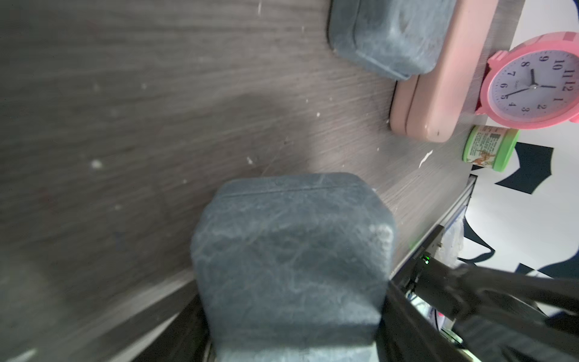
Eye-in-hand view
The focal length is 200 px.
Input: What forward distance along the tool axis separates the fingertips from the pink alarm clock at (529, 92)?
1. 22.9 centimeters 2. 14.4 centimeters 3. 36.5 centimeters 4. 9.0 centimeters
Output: 1.
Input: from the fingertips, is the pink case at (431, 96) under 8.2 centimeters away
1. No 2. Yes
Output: 1.
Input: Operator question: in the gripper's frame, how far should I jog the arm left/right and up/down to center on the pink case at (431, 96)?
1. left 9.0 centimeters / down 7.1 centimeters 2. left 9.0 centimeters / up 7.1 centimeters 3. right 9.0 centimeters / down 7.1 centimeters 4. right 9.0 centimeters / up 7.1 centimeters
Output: 4.
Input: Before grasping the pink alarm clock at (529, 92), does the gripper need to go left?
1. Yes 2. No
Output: 2.
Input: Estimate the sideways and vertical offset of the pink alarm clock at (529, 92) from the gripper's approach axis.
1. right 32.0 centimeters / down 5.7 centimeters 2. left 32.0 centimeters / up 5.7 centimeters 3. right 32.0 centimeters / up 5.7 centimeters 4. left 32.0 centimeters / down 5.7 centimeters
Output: 3.
